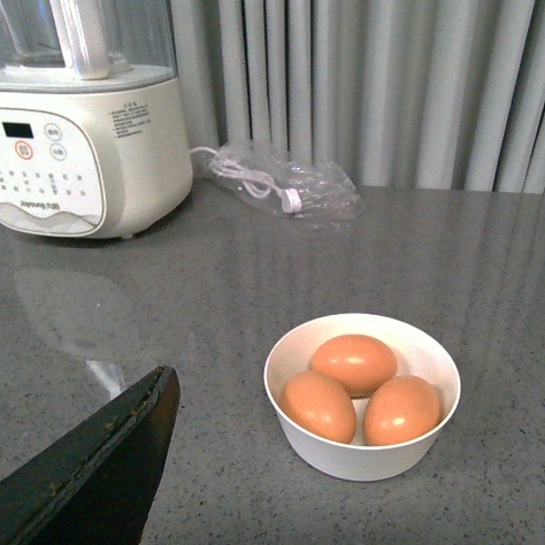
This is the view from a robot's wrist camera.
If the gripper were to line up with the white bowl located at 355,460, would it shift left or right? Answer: right
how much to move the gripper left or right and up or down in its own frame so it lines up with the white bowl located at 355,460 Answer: right by 1.1 cm, down by 13.5 cm
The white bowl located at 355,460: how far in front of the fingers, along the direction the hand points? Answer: 8.8 cm
